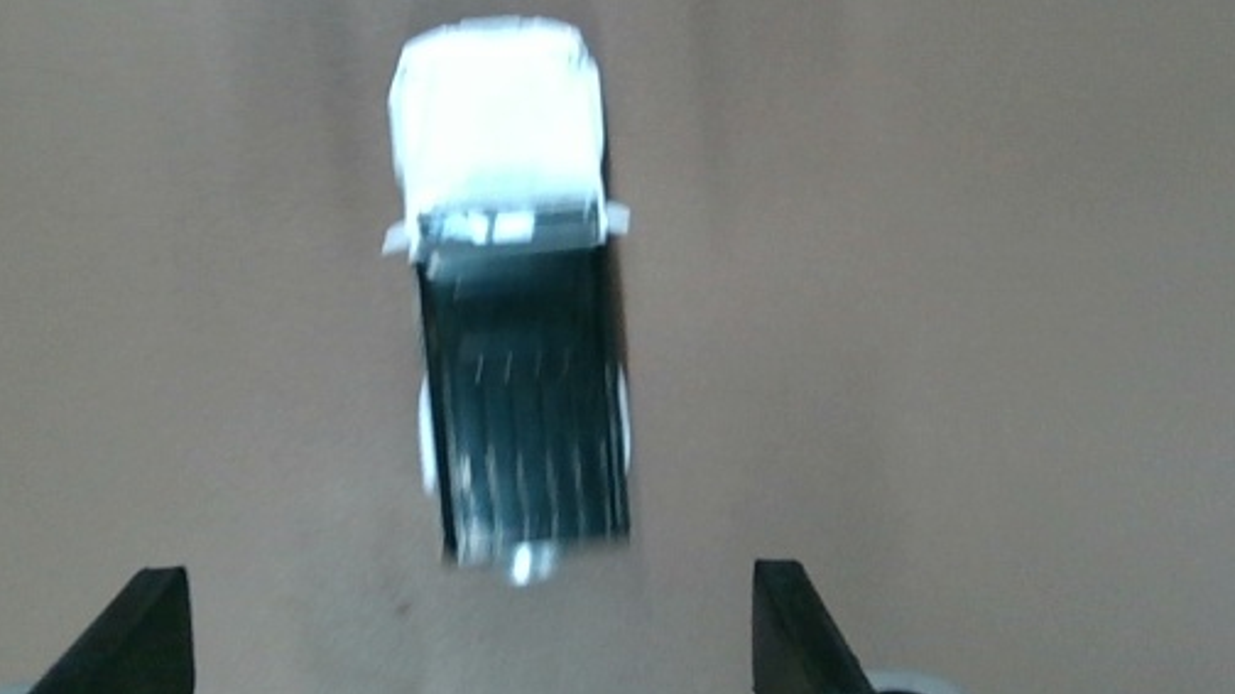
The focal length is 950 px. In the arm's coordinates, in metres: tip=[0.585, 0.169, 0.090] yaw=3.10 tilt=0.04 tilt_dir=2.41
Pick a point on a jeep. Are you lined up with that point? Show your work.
Jeep: pixel (510, 339)
Where the gripper would land: (485, 457)
Offset right in the picture ≈ 0.007 m
Offset up in the picture ≈ 0.027 m
Picture right, in the arm's axes = (cos(yaw), sin(yaw)) = (cos(3.10), sin(3.10)) = (-0.999, 0.042)
Picture up, in the arm's axes = (-sin(yaw), cos(yaw)) = (-0.042, -0.999)
Move = offset right × picture right + offset up × picture up = 0.007 × (-0.999, 0.042) + 0.027 × (-0.042, -0.999) = (-0.008, -0.027) m
Target = tip + move = (0.585, 0.169) + (-0.008, -0.027) = (0.577, 0.142) m
Length of the move = √((-0.008)² + (-0.027)²) = 0.028 m
Lined up (within 0.02 m)? 0.028 ≥ 0.02, so no
